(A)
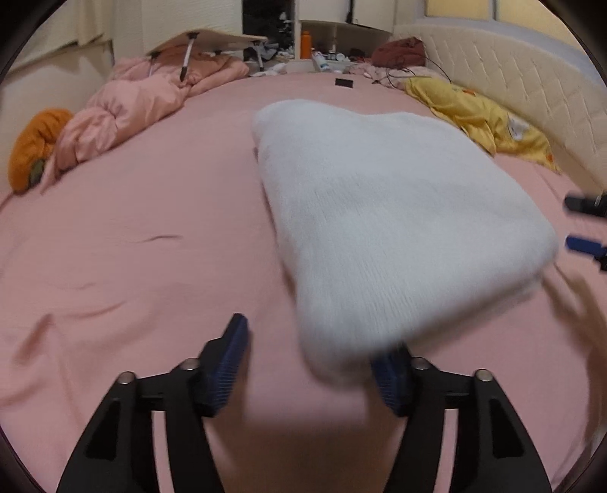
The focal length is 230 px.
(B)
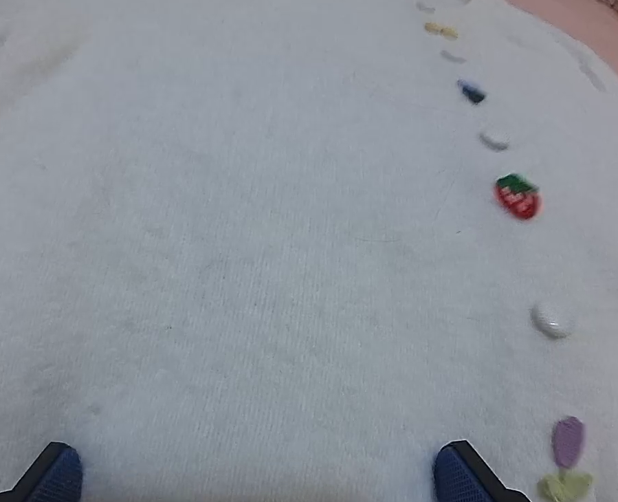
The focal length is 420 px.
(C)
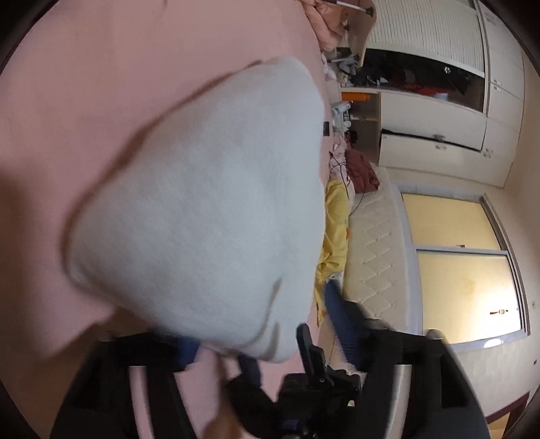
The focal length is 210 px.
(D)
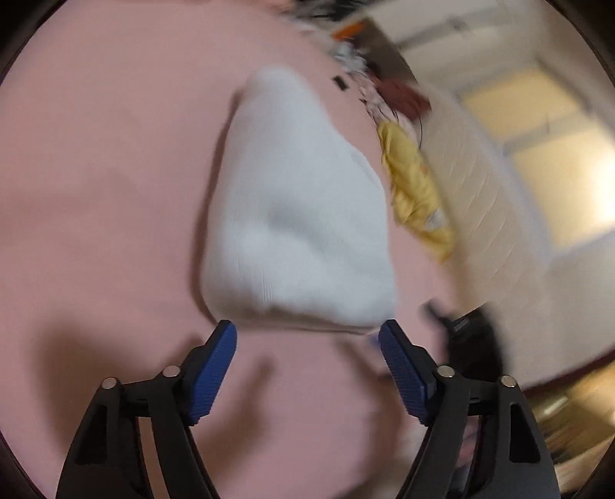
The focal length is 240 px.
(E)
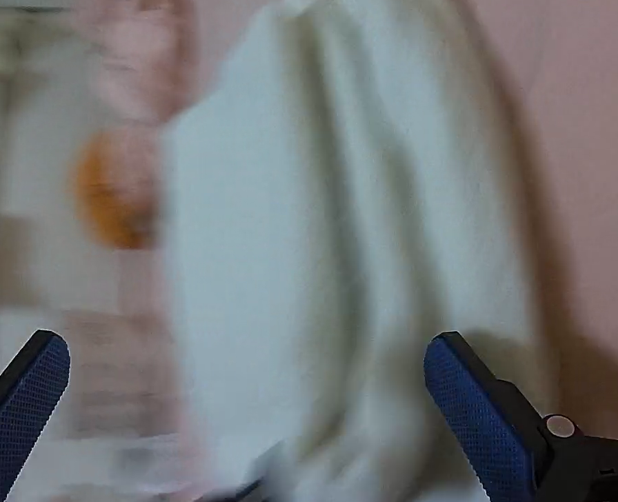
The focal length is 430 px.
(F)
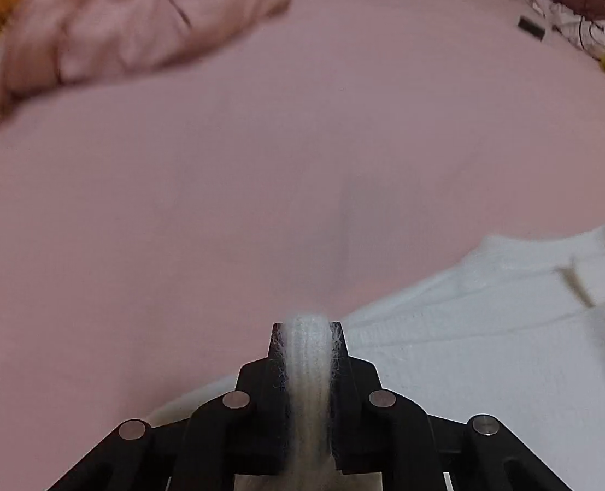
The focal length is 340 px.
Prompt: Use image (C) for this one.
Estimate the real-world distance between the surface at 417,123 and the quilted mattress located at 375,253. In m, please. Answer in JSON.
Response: {"value_m": 1.092}

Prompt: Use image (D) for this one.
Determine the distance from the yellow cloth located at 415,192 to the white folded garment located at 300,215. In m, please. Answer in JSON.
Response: {"value_m": 0.610}

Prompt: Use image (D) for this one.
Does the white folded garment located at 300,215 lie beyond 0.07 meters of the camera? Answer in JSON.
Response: {"value": true}

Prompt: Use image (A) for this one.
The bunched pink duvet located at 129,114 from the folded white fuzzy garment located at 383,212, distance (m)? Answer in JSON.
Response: {"value_m": 0.608}

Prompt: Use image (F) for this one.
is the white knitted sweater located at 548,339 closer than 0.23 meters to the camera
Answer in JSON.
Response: {"value": true}

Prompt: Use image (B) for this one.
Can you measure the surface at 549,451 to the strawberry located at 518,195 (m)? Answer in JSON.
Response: {"value_m": 0.096}

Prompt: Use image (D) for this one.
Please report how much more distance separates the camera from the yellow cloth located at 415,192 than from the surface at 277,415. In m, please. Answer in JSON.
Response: {"value_m": 0.484}

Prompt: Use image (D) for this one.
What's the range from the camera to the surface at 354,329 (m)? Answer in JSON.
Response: {"value_m": 0.249}

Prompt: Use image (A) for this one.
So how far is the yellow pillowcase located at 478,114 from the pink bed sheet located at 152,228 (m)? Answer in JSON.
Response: {"value_m": 0.700}

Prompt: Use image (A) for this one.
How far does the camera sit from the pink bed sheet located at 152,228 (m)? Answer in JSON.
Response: {"value_m": 0.189}

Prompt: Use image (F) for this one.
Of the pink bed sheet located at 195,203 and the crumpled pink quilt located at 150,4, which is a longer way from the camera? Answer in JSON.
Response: {"value": "crumpled pink quilt"}

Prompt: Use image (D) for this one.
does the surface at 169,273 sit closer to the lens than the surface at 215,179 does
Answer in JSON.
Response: {"value": true}

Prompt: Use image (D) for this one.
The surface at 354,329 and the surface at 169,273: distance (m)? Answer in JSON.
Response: {"value_m": 0.192}

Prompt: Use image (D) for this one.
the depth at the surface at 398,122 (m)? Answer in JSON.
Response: {"value_m": 0.958}

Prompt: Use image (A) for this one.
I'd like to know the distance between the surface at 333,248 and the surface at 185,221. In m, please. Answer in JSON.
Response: {"value_m": 0.160}

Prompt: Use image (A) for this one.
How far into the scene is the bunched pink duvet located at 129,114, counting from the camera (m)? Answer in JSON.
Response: {"value_m": 0.359}

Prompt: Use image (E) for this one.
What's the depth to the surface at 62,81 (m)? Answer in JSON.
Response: {"value_m": 1.380}

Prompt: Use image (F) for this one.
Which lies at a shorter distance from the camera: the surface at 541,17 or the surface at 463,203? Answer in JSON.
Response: {"value": "surface at 463,203"}

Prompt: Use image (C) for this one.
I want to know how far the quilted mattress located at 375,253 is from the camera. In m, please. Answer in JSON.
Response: {"value_m": 1.017}

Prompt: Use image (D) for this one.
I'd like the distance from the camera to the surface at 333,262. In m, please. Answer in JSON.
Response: {"value_m": 0.187}

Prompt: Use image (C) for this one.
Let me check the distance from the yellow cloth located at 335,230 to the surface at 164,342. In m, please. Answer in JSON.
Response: {"value_m": 0.683}

